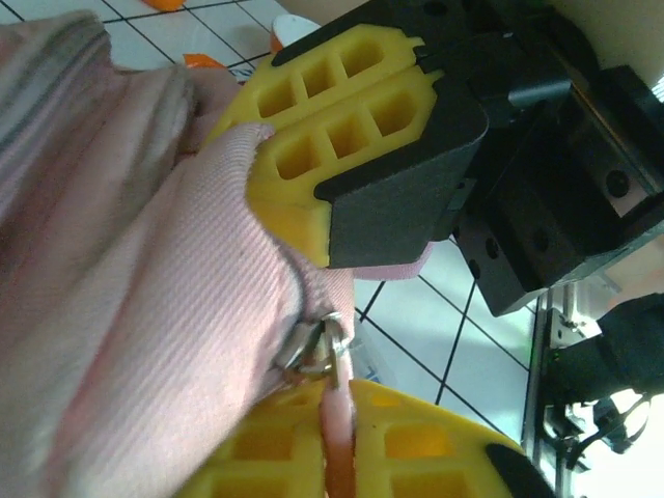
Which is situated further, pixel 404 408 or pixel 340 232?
pixel 340 232

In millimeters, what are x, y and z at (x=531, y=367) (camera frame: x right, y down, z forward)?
(233, 134, 470)

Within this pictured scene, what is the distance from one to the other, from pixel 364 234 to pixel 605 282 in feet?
2.399

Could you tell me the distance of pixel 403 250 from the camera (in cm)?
12.0

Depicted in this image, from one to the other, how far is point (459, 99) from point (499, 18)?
1.07 inches

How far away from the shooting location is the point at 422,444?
0.240 feet

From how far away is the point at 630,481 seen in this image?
44.7 cm

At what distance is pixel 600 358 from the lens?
0.424 meters

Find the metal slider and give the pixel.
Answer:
(316,348)

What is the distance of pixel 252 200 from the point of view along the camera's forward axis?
3.78 inches

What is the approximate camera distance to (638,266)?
67.9 centimetres

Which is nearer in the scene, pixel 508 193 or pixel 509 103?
pixel 509 103

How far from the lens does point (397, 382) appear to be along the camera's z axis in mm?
363

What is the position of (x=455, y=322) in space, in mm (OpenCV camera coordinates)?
(138, 77, 448)

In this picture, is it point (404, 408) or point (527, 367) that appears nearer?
point (404, 408)

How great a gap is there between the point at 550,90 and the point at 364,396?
0.076 metres

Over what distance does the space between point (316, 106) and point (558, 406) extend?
0.468 m

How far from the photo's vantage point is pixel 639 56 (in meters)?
0.099
